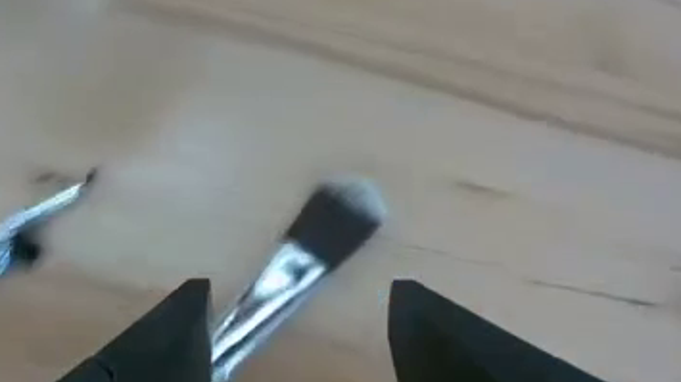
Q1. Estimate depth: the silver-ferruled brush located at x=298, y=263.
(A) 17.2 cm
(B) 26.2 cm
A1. A

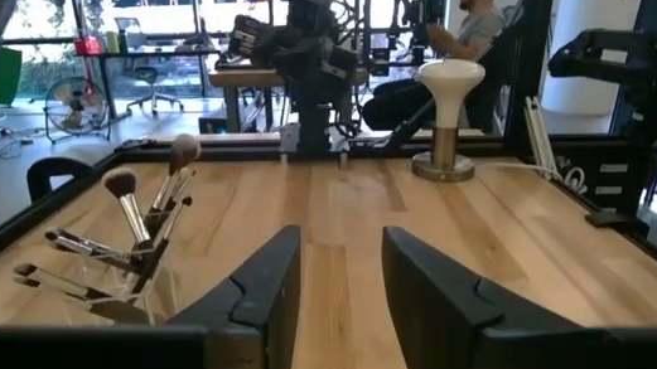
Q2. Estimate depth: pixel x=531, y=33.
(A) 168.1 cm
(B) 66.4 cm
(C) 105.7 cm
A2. B

